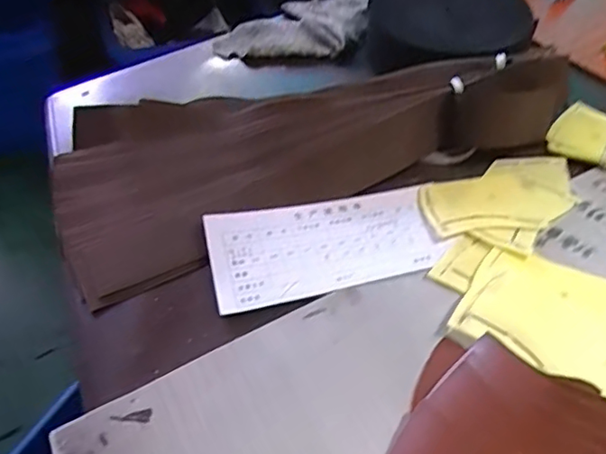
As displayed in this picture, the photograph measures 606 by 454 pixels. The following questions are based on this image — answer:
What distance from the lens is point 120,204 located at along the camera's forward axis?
20.31 inches

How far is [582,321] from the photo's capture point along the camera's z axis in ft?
1.325

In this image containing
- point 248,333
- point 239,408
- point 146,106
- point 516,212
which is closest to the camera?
point 239,408

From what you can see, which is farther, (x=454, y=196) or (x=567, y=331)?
(x=454, y=196)

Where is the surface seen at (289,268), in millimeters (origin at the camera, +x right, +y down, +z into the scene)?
(-11, 33, 456)

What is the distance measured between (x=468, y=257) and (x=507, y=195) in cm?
8.8

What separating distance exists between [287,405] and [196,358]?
75 millimetres

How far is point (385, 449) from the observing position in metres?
0.349

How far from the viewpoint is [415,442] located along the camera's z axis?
1.126 feet

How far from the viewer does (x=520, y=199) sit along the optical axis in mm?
498

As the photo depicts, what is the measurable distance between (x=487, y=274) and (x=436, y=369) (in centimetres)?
9.2

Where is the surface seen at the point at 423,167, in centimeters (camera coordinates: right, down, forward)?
(11.3, -5.5, 52.9)

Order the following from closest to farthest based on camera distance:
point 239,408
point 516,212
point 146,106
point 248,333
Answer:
point 239,408 < point 248,333 < point 516,212 < point 146,106

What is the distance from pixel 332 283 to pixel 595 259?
213 mm

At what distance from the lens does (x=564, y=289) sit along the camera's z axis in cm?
42.5

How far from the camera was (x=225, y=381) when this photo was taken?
0.388 metres

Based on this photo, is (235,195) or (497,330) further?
(235,195)

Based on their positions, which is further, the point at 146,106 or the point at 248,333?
the point at 146,106

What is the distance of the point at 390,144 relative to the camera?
1.716 ft

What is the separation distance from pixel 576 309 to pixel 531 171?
163 mm

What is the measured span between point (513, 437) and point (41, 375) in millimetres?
1300

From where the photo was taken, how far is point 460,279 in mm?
438

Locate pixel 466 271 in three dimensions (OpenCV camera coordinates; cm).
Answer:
(12.8, 3.5, 44.3)
